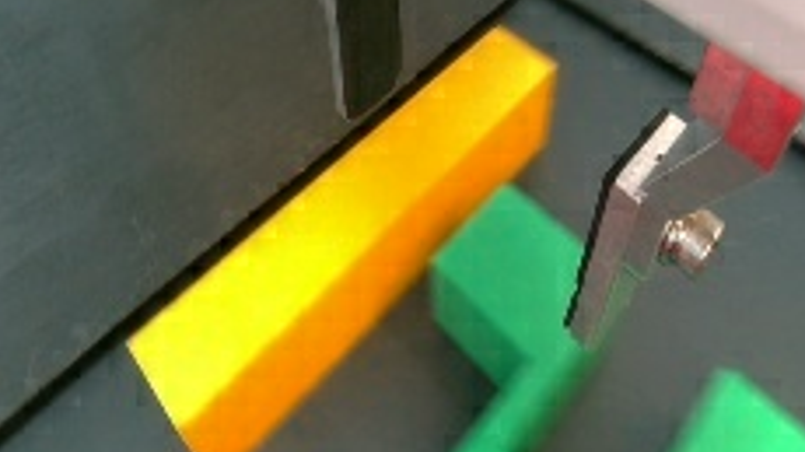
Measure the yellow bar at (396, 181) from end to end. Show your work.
Actual size ≈ 19.7 cm
Opposite edges: (173, 417), (524, 46)
Apparent size = sqrt((524 - 173)^2 + (417 - 46)^2) = 511 px
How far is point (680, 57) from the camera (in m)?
0.304
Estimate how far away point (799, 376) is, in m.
0.220
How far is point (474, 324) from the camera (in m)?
0.212
